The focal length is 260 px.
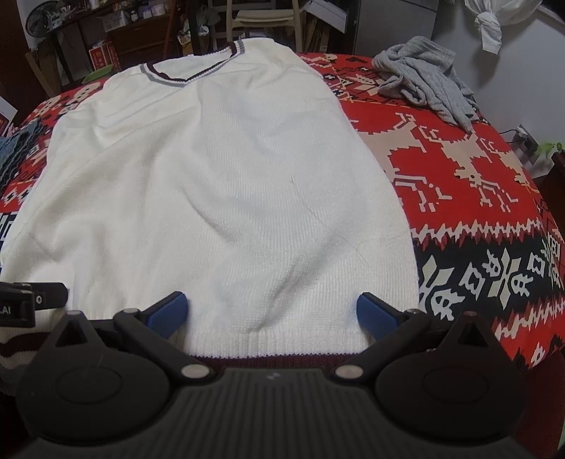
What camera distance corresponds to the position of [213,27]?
1.321 meters

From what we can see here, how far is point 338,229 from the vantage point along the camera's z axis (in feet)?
0.577

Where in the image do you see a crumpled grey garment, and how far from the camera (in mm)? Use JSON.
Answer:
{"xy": [427, 78], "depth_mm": 292}

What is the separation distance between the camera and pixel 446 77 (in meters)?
0.298

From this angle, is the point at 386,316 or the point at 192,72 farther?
the point at 192,72

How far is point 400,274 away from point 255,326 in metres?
0.099

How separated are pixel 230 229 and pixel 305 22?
1572mm

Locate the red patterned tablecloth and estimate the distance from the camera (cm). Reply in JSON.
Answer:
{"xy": [477, 198], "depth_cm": 20.3}

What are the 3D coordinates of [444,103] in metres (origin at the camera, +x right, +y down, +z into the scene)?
(0.243, -0.182, 0.281)

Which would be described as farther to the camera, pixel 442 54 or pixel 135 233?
pixel 442 54

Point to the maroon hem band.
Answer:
(268, 360)

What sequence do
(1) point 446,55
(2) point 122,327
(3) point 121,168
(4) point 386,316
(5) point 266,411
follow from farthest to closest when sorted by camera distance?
1. (1) point 446,55
2. (3) point 121,168
3. (4) point 386,316
4. (2) point 122,327
5. (5) point 266,411

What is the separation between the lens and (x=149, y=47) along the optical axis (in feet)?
4.173

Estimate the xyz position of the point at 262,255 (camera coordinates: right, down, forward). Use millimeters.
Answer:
(-6, 14, 163)

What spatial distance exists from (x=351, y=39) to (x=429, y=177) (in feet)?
4.870

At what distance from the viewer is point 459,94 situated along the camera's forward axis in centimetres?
28.9

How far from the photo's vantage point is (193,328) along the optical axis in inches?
5.49

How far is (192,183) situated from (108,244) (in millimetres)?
83

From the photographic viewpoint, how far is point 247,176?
205 millimetres

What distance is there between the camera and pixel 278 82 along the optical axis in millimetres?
305
